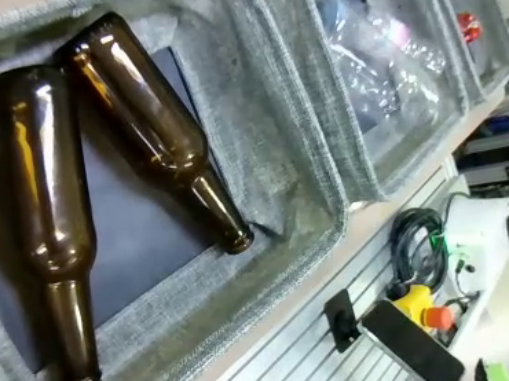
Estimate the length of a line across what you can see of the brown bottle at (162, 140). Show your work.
Physical size ≈ 5.1 cm
Edge pixels: (131, 163), (192, 119)
Size in pixels = √((192 - 131)² + (163 - 119)²) = 75 px
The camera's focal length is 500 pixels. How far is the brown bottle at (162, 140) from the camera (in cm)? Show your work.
Depth = focal length × physical size / size in pixels = 500 × 5.1 / 75 = 34.0 cm
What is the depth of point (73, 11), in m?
0.242
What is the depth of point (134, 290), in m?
0.348
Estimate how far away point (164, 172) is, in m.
0.328
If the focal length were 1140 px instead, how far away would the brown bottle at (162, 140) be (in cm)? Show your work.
Depth = focal length × physical size / size in pixels = 1140 × 5.1 / 75 = 77.5 cm
